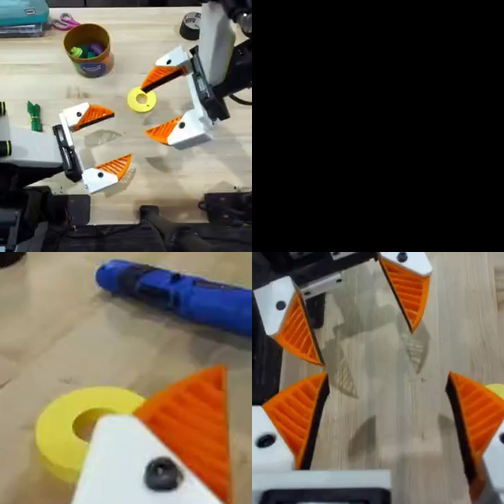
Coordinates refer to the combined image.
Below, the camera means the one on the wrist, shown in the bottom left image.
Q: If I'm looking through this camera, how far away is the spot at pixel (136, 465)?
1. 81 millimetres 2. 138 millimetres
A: 2
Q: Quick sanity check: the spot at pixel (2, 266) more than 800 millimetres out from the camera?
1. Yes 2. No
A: 2
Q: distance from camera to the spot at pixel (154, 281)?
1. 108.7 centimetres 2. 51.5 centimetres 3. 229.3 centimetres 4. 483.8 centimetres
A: 2
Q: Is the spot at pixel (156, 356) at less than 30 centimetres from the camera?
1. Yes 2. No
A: 2
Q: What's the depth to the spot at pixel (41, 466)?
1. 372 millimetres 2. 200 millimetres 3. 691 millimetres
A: 1
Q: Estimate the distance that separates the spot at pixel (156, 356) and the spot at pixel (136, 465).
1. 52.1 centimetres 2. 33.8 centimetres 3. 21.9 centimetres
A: 2
